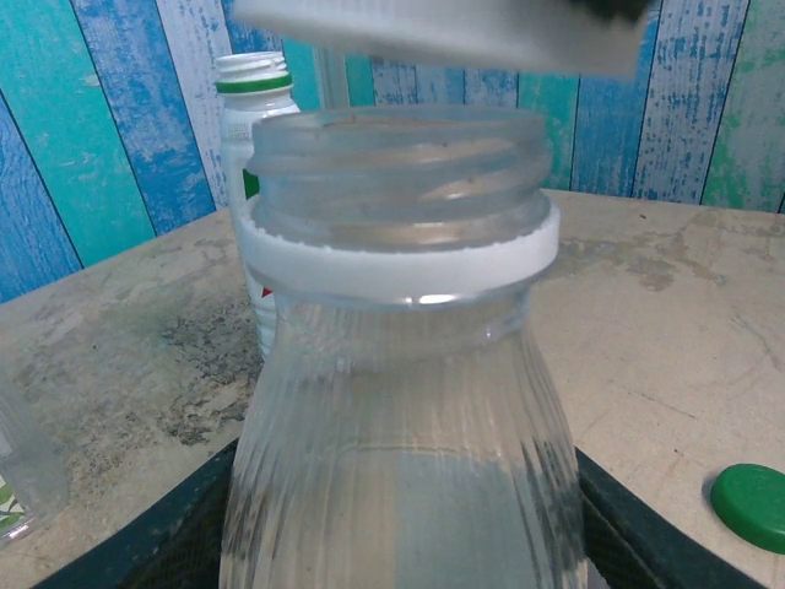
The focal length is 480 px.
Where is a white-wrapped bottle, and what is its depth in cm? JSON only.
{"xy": [254, 80], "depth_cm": 24.3}
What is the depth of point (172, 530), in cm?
6.1
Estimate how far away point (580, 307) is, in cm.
38.2
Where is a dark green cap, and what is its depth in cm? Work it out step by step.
Location: (748, 491)
Endpoints: (747, 464), (747, 540)
Apparent span = 540 - 464 = 76 px
Actual span ≈ 3.6 cm
Distance = focal length * actual span / apparent span = 480 * 3.6 / 76 = 22.7 cm
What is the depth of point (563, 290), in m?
0.406
